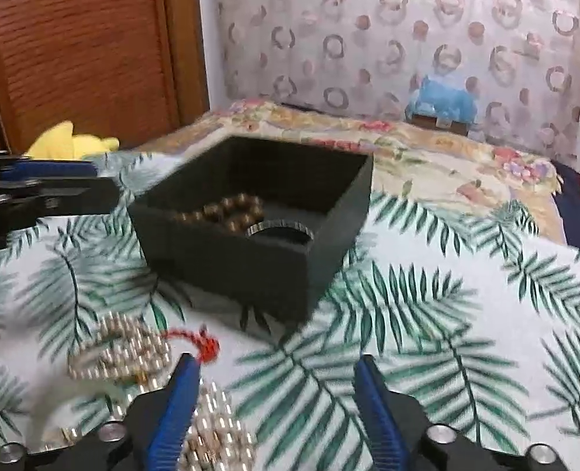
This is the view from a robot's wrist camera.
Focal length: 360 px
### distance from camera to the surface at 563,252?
25.2 centimeters

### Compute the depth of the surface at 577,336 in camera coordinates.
18.0 centimeters

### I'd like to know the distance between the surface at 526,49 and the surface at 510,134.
49.7 centimeters

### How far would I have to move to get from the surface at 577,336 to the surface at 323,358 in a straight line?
17.9 centimeters

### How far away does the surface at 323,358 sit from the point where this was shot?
18.7 centimeters

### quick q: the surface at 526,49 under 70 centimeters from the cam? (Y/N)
N

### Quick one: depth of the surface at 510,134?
166.7 centimeters

